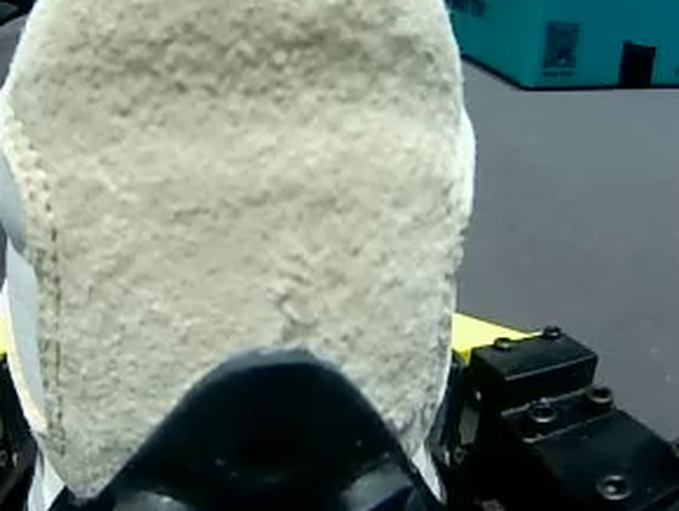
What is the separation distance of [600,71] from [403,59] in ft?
1.498

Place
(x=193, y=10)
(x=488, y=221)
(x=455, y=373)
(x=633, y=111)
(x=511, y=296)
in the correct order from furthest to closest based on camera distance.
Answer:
(x=633, y=111)
(x=488, y=221)
(x=511, y=296)
(x=455, y=373)
(x=193, y=10)

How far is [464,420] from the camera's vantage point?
9.2 centimetres

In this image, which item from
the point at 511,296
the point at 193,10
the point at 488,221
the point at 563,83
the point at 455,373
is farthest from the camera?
the point at 563,83

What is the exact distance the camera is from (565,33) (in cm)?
37.8

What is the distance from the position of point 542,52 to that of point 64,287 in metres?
0.429

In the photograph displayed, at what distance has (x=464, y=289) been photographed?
183mm

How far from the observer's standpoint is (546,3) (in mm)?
357

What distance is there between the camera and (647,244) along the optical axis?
0.680 ft

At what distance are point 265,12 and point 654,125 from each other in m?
0.413

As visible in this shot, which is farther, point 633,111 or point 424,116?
point 633,111

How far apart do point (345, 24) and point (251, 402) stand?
0.041m

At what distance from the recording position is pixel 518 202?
0.238 meters

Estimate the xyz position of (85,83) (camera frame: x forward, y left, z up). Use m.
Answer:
(0.044, 0.026, 0.017)

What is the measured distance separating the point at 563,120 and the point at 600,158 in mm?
67

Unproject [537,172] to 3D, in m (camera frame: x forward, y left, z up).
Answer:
(0.266, -0.114, 0.041)

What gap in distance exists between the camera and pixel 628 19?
38.8cm

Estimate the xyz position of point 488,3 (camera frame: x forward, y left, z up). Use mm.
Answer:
(422, -154, 229)

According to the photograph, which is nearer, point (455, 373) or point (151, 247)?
point (151, 247)

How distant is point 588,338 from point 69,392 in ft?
0.531

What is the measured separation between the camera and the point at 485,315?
17.2cm

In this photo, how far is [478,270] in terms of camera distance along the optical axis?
19.2 cm

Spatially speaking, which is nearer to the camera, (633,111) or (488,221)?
(488,221)
